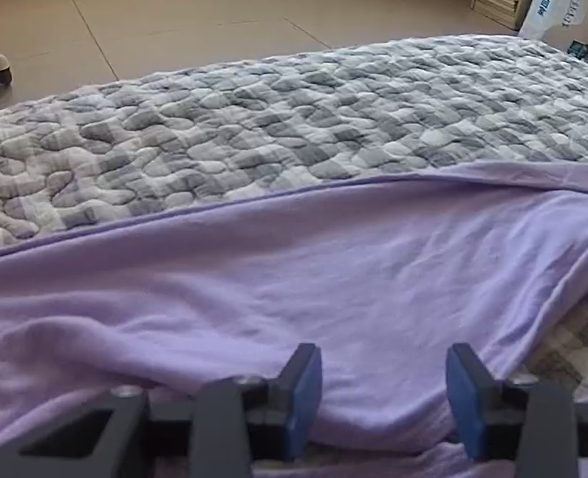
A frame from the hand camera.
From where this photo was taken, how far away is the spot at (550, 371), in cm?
19.3

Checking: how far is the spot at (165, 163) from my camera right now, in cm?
28.1

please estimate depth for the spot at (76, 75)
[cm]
124.0

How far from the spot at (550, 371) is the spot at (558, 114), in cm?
25.6

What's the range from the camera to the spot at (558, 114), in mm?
377

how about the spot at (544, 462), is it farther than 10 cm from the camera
no

